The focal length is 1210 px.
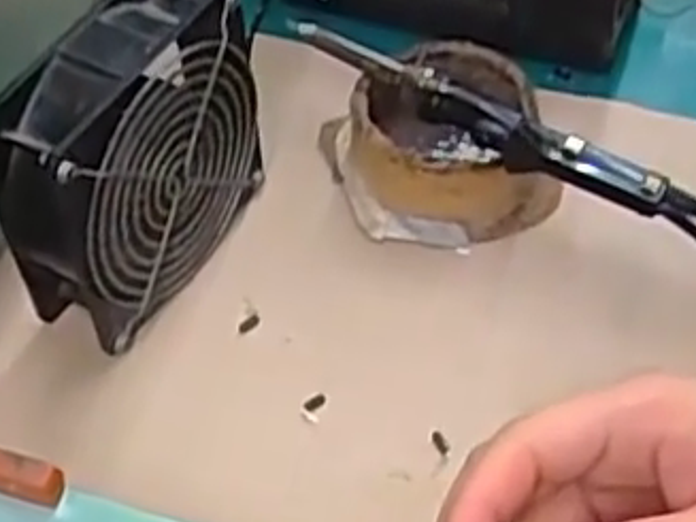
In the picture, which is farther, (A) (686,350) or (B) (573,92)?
(B) (573,92)

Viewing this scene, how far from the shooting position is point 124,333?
0.509 meters

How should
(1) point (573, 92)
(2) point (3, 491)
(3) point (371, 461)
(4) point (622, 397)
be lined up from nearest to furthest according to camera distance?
(4) point (622, 397) → (2) point (3, 491) → (3) point (371, 461) → (1) point (573, 92)

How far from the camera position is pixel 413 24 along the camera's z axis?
62.8 cm

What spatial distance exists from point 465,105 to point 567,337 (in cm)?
10.9

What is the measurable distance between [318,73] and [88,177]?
0.684ft

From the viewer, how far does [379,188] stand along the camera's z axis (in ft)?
1.771

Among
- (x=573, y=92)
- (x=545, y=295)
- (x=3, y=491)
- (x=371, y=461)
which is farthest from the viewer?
(x=573, y=92)

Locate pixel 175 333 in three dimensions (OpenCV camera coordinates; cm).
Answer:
(-7.2, 3.1, 51.5)

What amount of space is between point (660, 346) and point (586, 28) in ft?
0.547

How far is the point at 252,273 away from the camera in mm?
533

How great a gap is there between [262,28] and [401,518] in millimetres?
284

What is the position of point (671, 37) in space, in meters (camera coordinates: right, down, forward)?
(0.165, -0.114, 0.614)

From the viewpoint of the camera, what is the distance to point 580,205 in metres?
0.521

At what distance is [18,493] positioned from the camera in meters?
0.419

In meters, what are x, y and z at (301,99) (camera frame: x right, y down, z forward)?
(-0.024, -0.085, 0.645)

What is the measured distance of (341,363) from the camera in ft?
1.657

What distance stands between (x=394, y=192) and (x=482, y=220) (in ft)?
0.135

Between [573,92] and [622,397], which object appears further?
[573,92]

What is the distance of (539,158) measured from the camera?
0.503 meters

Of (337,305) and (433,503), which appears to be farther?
(337,305)

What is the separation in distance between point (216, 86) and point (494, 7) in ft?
0.563

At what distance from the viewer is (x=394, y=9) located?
2.044 feet
